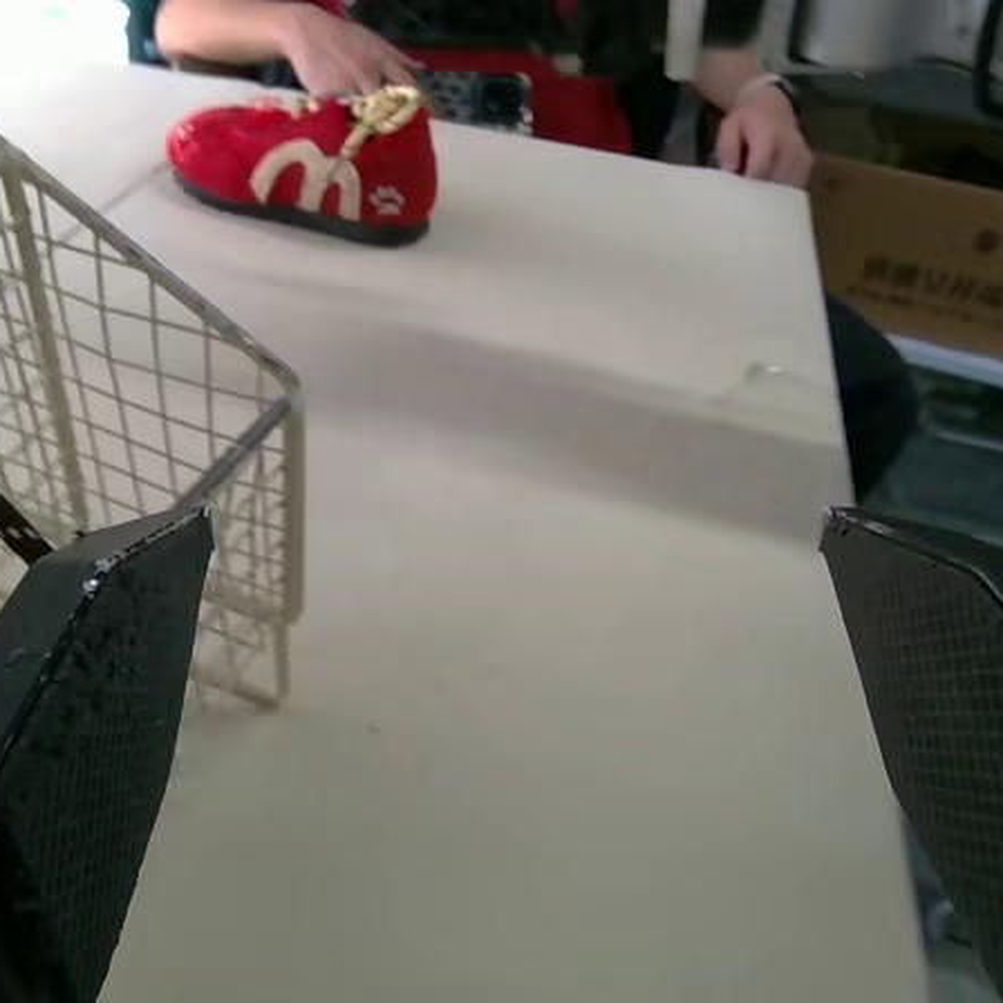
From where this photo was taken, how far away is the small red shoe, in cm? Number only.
44.5

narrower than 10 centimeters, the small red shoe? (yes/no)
yes

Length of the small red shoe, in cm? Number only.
14.1

